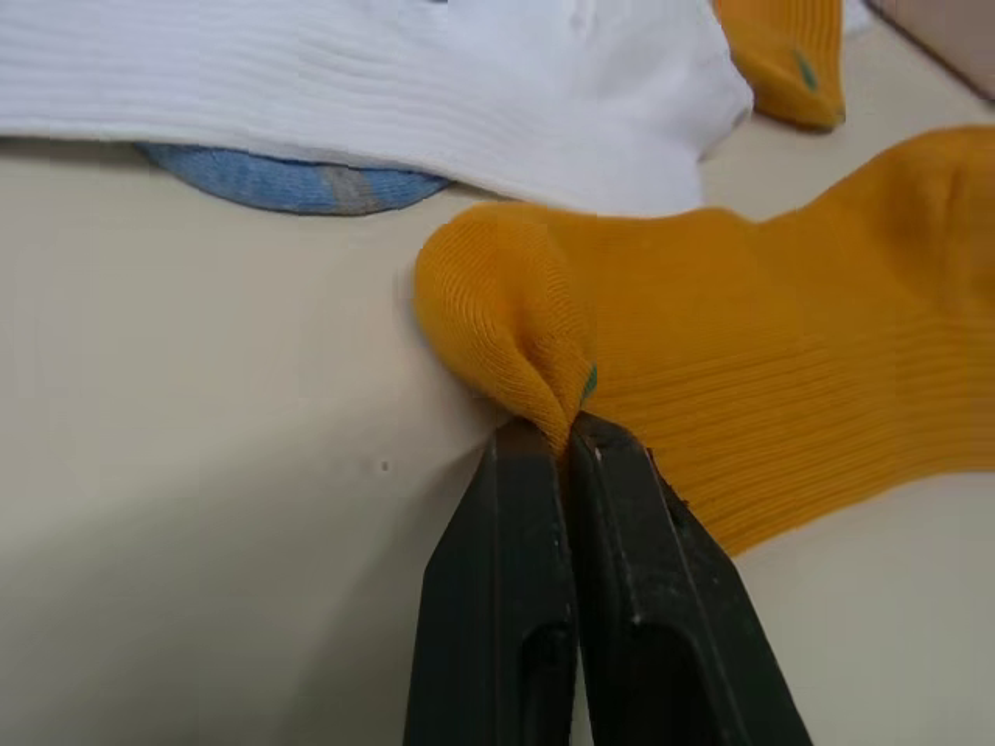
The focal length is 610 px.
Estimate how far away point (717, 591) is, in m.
0.062
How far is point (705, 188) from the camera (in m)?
0.179
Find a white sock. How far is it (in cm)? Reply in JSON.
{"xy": [582, 104], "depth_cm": 16.6}
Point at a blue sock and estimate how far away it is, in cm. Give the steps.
Pixel: (251, 179)
Edges: (167, 169), (420, 200)
Apparent size = sqrt((420 - 167)**2 + (200 - 169)**2) = 255 px
Real size ~ 4.7 cm
Distance = focal length * real size / apparent size = 610 * 4.7 / 255 = 11.2 cm
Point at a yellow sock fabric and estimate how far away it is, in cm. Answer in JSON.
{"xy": [799, 358], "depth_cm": 12.7}
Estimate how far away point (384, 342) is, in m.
0.108
